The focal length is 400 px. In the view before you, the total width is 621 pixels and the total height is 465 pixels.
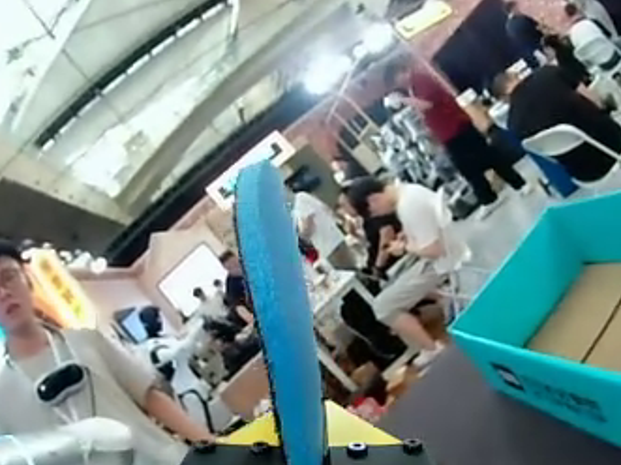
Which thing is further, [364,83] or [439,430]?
[364,83]

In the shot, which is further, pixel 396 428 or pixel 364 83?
pixel 364 83

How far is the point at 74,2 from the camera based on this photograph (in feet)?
12.390

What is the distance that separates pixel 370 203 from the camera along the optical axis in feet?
7.689

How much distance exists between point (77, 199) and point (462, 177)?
564.1 centimetres

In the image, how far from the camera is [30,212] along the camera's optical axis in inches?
190.01

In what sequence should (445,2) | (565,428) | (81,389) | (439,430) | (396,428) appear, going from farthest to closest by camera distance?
(445,2) > (81,389) > (396,428) > (439,430) > (565,428)

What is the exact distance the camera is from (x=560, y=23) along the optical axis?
4.535 metres

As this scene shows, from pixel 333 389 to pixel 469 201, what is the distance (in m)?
2.733

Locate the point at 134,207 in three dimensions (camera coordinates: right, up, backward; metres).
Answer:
(-3.261, 0.505, -6.817)

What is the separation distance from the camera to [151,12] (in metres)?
4.816

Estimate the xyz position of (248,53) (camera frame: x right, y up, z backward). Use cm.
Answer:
(-101.9, 299.0, -605.0)

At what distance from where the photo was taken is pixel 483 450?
1.504 ft

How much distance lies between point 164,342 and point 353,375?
59.76 inches

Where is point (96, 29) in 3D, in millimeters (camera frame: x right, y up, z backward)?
(-2898, 2836, -4316)

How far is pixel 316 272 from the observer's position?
323.9 cm

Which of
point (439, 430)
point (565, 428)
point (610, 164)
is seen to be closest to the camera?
point (565, 428)

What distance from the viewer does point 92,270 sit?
615.7 centimetres

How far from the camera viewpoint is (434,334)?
93.19 inches

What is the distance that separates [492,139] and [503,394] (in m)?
4.516

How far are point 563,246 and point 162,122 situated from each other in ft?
22.354

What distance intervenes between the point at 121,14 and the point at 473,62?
17.051 feet

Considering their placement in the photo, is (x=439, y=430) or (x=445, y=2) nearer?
(x=439, y=430)
